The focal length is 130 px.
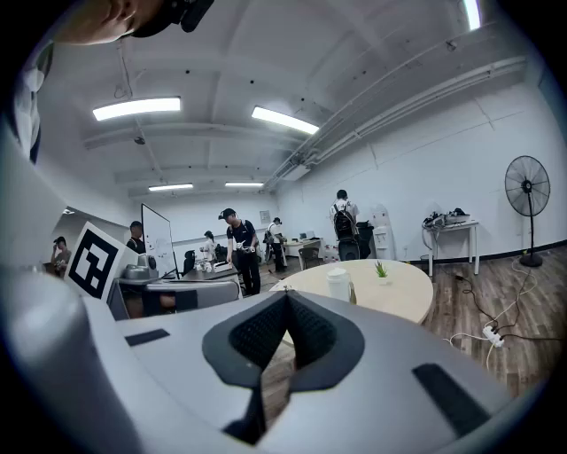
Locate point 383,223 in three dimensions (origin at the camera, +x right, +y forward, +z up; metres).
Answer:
(1.924, 2.335, 0.029)

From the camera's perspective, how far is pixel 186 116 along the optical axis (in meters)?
1.731

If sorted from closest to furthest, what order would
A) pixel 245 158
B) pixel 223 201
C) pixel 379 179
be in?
1. pixel 379 179
2. pixel 245 158
3. pixel 223 201

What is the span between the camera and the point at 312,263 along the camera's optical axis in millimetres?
3499

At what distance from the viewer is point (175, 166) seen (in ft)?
9.404

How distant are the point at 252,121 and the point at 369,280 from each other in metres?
3.208

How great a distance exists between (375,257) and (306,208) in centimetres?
246.8

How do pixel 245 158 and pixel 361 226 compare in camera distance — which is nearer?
pixel 361 226

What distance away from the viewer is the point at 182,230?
3.600 metres

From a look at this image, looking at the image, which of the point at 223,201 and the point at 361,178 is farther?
the point at 223,201

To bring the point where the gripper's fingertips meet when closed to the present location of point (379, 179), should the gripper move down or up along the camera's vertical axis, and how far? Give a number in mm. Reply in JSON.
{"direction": "up", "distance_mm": 999}

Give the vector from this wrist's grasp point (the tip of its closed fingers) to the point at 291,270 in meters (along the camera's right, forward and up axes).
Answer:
(0.136, 3.490, -1.206)

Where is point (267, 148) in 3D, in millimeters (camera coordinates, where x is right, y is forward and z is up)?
(-515, 3294, 2032)

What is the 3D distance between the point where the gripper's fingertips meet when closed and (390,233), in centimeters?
301.0

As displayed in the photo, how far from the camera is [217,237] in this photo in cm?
418.1

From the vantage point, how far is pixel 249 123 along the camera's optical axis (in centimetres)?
238.9

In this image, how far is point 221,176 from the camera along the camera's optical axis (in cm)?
377.3

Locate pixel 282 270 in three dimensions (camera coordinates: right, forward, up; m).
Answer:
(-0.119, 3.690, -1.318)

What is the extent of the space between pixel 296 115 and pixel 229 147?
5.780 ft

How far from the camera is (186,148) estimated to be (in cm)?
245.9

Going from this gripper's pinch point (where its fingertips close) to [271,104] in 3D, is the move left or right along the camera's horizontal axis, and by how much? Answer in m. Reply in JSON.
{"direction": "left", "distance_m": 0.273}

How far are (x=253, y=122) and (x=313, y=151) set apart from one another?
156.9cm

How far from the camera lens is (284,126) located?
2652mm

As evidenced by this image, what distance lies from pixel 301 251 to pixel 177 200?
4179 mm

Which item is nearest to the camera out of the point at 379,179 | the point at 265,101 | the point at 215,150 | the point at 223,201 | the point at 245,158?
the point at 265,101

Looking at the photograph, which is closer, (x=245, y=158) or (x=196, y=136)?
(x=196, y=136)

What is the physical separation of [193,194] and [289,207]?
134.71 inches
